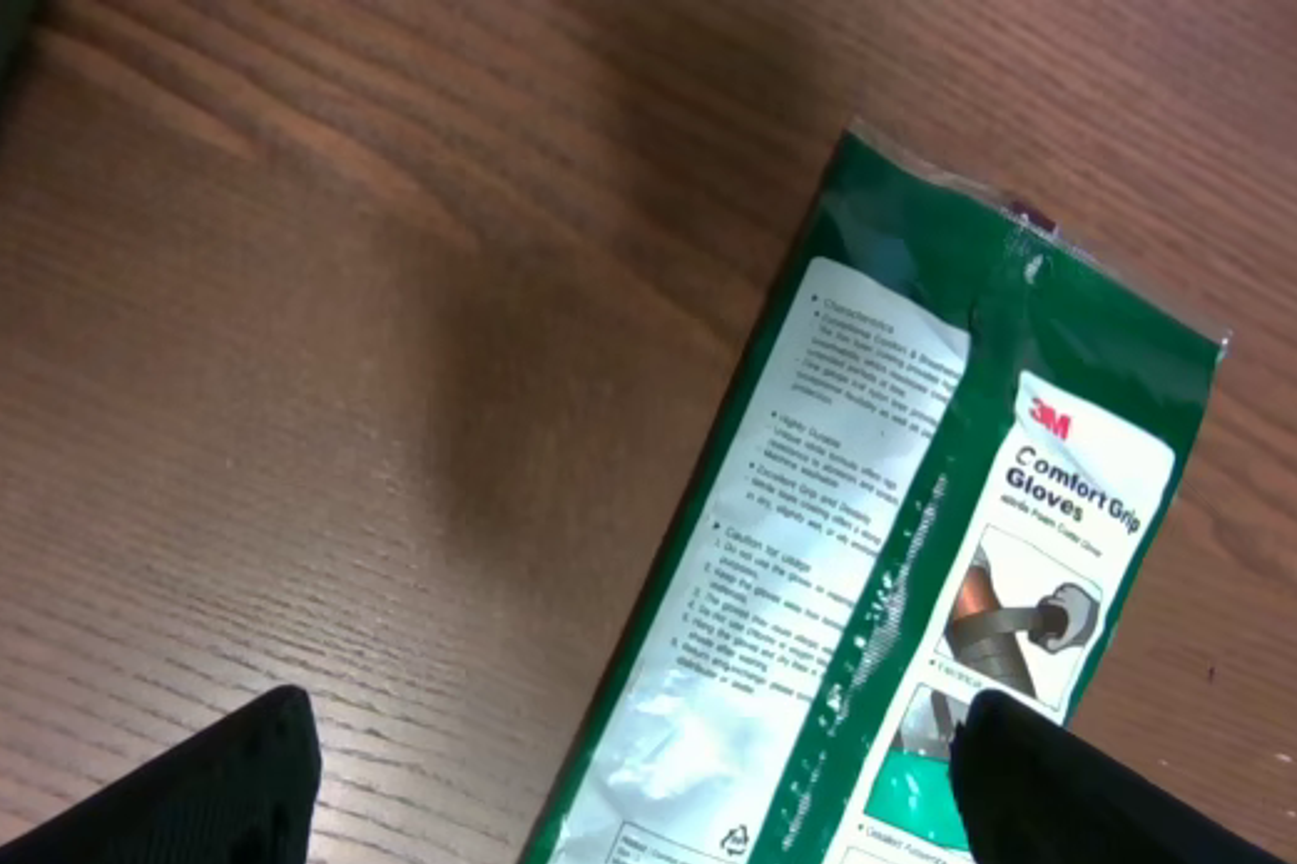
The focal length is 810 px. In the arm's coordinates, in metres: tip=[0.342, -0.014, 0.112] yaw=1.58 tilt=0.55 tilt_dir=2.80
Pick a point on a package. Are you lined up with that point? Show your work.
Package: at (927, 501)
Spot straight below the gripper: (532, 602)
Gap right in the picture ≈ 0.107 m
Gap up in the picture ≈ 0.028 m
Picture right, in the arm's axes = (cos(yaw), sin(yaw)) = (cos(1.58), sin(1.58)) = (-0.009, 1.000)
Picture up, in the arm's axes = (-sin(yaw), cos(yaw)) = (-1.000, -0.009)
Move = gap right × picture right + gap up × picture up = 0.107 × (-0.009, 1.000) + 0.028 × (-1.000, -0.009) = (-0.029, 0.107) m
New position = tip + move = (0.342, -0.014) + (-0.029, 0.107) = (0.313, 0.093) m
Length of the move = √((-0.029)² + 0.107²) = 0.111 m
Lined up (within 0.02 m)? 0.111 ≥ 0.02, so no
